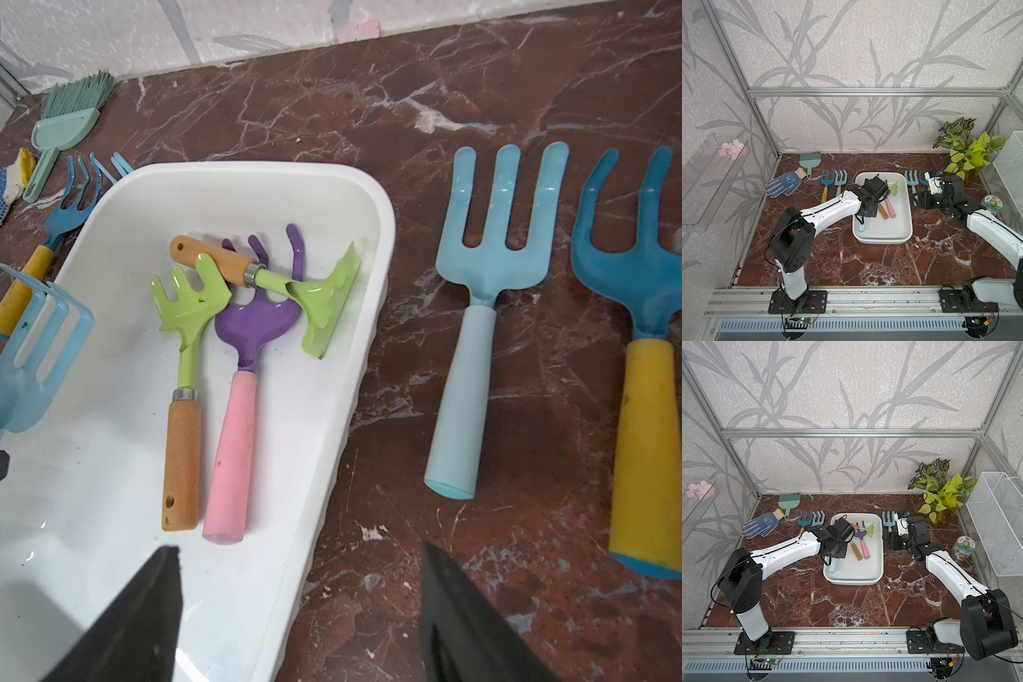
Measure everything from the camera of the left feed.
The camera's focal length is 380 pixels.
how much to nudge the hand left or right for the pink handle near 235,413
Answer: 4.3 cm to the left, approximately.
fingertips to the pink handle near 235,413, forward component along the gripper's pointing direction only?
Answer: About 14.8 cm.
